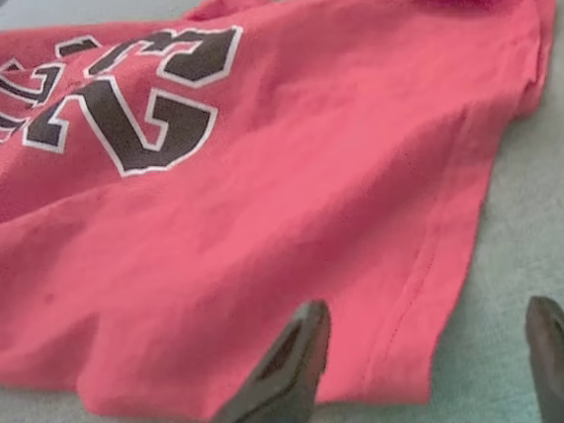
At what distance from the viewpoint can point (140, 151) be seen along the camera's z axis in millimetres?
246

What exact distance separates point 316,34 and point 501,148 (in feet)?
0.39

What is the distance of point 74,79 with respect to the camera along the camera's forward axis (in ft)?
0.91

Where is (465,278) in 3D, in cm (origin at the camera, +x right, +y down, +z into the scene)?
(5.5, 2.0, 14.0)

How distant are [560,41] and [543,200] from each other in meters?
0.10

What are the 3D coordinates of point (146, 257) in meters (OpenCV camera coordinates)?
(-0.047, 0.017, 0.193)

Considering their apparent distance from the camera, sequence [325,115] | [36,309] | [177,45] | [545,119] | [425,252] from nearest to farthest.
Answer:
[425,252] → [545,119] → [36,309] → [325,115] → [177,45]

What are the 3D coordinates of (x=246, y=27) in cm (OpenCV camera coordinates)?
(-1.4, -8.5, 25.2)

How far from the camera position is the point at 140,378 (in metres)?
0.15

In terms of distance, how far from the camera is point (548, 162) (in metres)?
0.16

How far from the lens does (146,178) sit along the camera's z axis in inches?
9.31

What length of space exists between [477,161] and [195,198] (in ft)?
0.37

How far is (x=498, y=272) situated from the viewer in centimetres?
13.7

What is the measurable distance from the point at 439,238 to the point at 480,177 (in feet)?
0.10

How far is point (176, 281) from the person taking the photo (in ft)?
0.56

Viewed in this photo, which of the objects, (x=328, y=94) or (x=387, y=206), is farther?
(x=328, y=94)

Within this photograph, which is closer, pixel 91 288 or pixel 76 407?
pixel 76 407

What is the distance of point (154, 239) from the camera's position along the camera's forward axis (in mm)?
201

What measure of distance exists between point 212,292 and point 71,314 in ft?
0.18

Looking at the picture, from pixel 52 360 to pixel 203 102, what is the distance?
127 millimetres

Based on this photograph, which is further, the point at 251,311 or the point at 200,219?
the point at 200,219

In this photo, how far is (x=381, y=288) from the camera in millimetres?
148

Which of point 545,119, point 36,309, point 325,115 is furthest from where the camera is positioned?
point 325,115
